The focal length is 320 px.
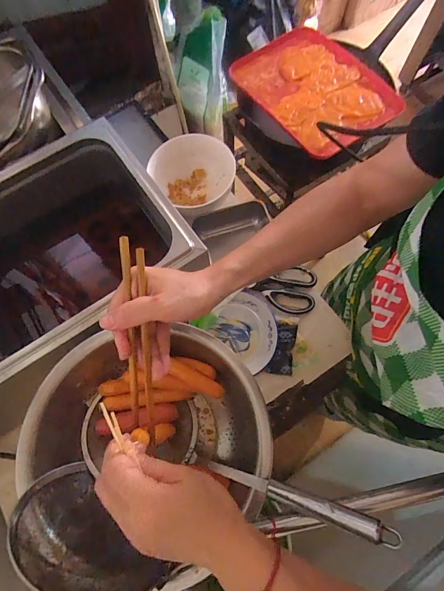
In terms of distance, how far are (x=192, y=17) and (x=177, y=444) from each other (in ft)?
5.166

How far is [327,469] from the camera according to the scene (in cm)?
100.1

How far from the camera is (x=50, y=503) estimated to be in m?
0.339

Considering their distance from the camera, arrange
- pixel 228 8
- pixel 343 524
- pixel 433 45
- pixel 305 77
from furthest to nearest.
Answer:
1. pixel 433 45
2. pixel 228 8
3. pixel 305 77
4. pixel 343 524

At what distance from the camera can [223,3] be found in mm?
1317

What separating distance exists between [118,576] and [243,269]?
1.049ft

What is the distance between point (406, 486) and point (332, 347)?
0.775ft

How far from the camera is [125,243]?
11.09 inches

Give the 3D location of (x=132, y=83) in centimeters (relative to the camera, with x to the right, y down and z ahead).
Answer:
(-39.0, -92.9, 141.5)

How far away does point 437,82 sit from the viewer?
173.0 centimetres

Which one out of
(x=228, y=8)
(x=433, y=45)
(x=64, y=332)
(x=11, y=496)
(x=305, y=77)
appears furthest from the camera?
(x=433, y=45)

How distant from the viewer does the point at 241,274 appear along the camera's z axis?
325 mm

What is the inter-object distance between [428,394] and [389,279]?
125 millimetres

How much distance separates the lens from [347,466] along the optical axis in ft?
3.072

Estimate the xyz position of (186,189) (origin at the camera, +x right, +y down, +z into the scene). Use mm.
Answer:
(-69, -205, 621)

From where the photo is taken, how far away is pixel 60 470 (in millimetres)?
363

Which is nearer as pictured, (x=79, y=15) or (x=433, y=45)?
(x=79, y=15)

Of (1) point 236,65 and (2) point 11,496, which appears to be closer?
(2) point 11,496

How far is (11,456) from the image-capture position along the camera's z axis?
48.3 cm

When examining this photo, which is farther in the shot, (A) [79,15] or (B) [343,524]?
(A) [79,15]

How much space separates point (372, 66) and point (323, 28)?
1341 millimetres

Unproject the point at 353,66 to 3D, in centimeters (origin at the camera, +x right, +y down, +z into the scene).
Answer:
(31.7, -55.1, 77.8)

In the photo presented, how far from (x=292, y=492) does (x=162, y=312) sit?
8.38 inches
